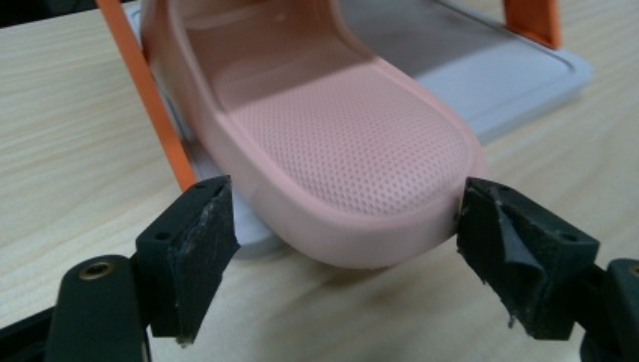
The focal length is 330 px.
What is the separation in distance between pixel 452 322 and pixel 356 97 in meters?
0.096

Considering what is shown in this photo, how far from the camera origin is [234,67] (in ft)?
0.525

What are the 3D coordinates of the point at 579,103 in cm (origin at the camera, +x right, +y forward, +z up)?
(15.8, 19.7, 4.7)

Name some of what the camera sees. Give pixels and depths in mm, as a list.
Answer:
- pink slipper [332, 142]: 110 mm

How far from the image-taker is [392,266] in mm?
133

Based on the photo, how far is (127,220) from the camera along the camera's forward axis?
15.0 centimetres

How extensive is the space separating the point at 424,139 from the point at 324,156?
32 millimetres

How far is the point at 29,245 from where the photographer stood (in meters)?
0.142

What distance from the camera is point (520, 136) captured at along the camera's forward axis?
17.9 centimetres

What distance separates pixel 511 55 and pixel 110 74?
271 mm

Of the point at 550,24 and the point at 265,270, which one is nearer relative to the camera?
the point at 265,270

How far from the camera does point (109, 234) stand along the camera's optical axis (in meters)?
0.145

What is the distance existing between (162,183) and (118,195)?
0.021 metres

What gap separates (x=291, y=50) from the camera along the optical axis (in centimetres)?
16.8

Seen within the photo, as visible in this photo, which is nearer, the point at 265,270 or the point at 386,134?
the point at 386,134

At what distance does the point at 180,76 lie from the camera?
0.500 feet

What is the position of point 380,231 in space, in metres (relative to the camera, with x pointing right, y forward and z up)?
(0.019, 0.103, -0.016)
